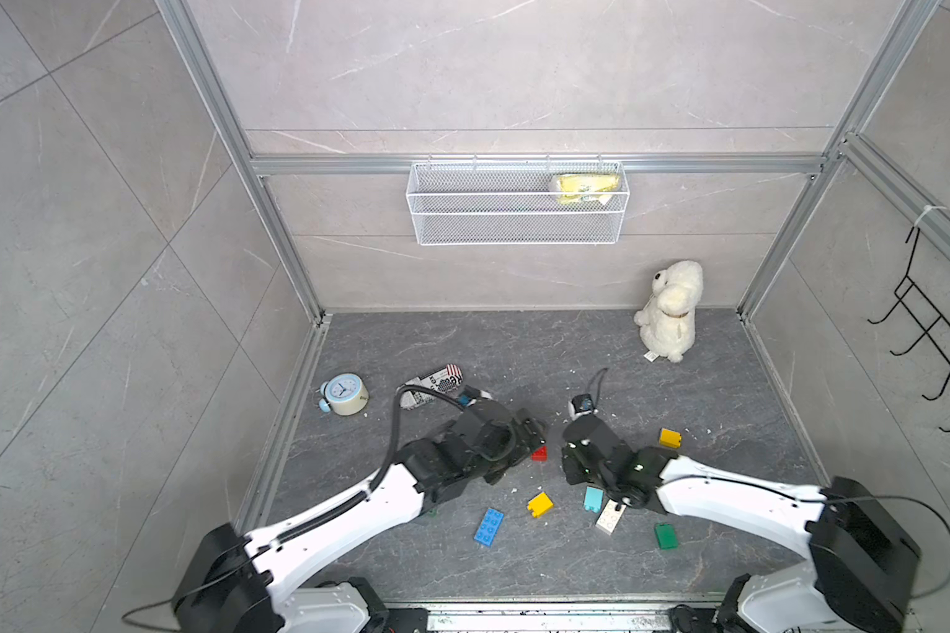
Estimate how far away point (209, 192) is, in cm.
84.5
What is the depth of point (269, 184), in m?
0.985
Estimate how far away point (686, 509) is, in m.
0.571
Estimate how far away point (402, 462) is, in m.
0.555
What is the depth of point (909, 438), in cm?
78.5
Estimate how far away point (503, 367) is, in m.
1.108
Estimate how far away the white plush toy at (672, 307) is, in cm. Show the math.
Actual size ≈ 23.1 cm
Opposite edges: (651, 352), (693, 262)
Apparent size = √((693 − 651)² + (352 − 262)²) = 99 px
Focal length ≈ 450 px
Distance from the camera = focal length × actual size ÷ apparent size = 450 × 23.1 ÷ 99 = 105.0 cm
